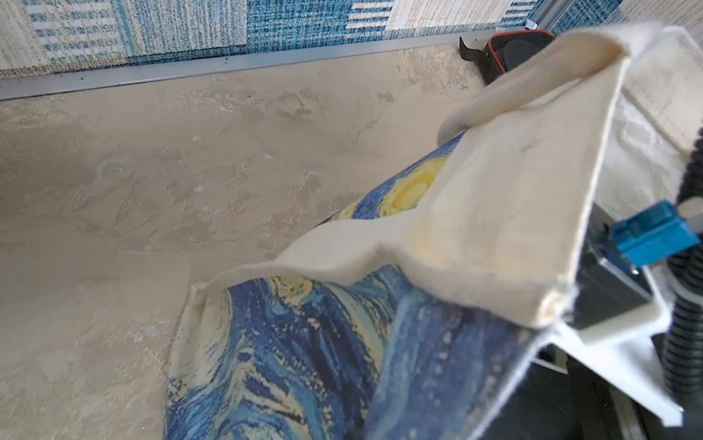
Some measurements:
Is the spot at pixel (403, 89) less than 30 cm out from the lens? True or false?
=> false
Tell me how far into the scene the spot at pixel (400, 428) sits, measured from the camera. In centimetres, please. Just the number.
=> 7.2
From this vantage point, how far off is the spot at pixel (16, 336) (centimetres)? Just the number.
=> 26.2
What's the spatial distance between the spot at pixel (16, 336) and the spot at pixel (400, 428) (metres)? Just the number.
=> 0.315
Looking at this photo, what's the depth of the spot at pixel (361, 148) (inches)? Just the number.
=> 16.7
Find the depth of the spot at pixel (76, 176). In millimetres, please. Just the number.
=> 321
